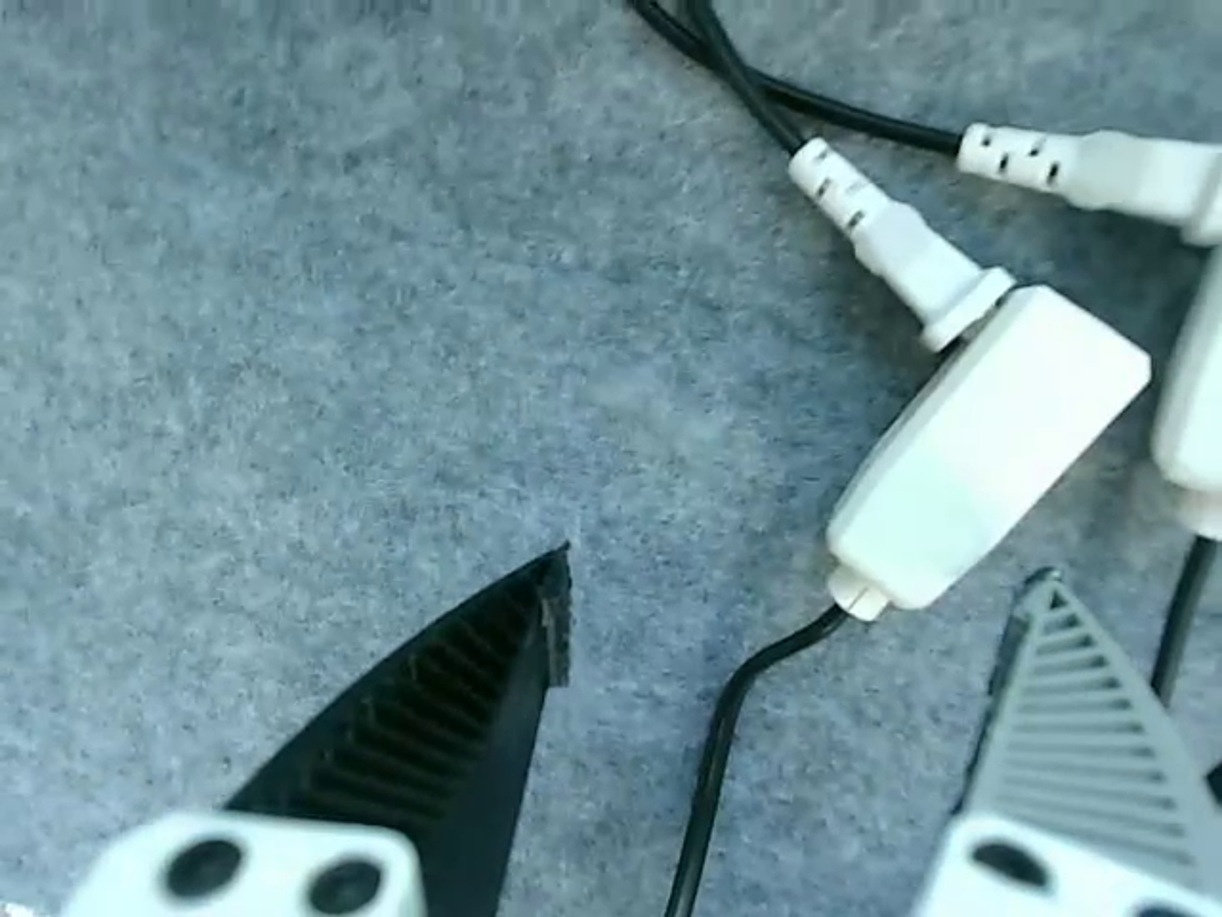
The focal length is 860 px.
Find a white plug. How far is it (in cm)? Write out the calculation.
Pixel: (1012, 411)
Edges: (835, 599), (1097, 319)
Size in the image = sqrt((1097 - 835)**2 + (599 - 319)**2) = 383 px
Real size ~ 6.0 cm
Distance = focal length * real size / size in the image = 860 * 6.0 / 383 = 13.5 cm
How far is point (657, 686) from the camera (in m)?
0.18
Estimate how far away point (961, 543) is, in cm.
13.7
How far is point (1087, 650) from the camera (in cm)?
10.5
